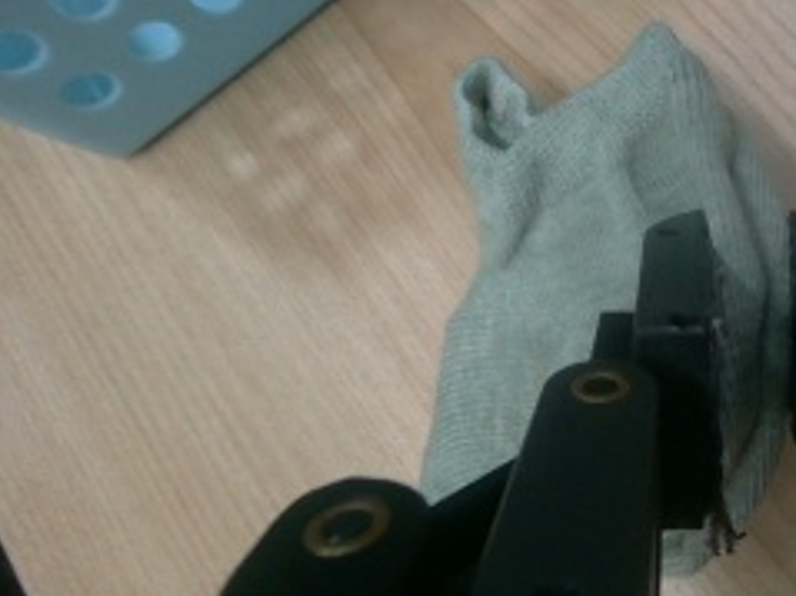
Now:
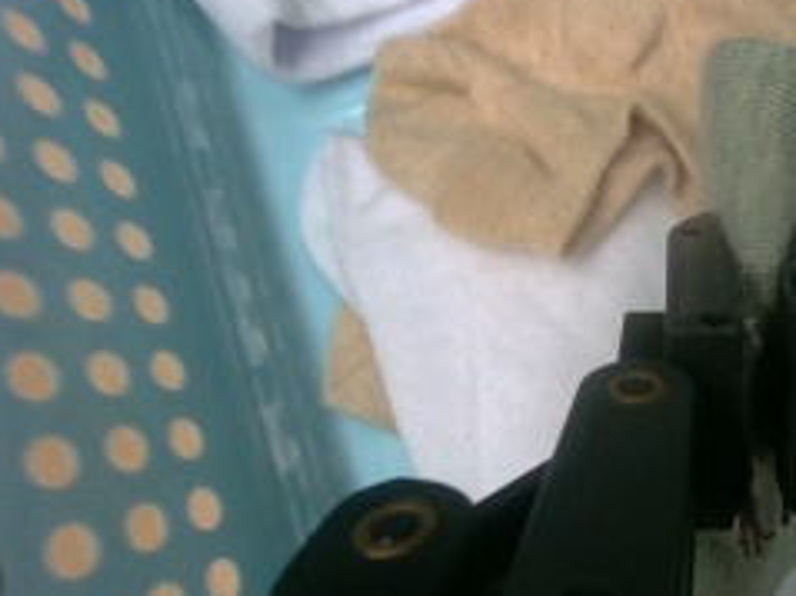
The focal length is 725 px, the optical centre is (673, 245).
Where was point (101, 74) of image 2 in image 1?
out of view
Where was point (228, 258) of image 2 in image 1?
out of view
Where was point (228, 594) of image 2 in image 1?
out of view
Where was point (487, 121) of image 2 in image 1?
out of view
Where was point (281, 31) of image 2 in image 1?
out of view
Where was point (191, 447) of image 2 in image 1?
out of view
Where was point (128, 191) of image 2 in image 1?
out of view
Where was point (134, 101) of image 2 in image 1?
out of view
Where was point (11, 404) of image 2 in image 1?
out of view
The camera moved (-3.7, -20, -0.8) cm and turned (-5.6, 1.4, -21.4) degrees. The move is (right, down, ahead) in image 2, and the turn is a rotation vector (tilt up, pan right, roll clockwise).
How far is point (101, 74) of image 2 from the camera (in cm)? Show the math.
Match in image 1: out of view, so can't triangulate
Depth ≈ 16.6 cm
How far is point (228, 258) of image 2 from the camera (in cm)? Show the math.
Match in image 1: out of view, so can't triangulate
Depth ≈ 17.5 cm
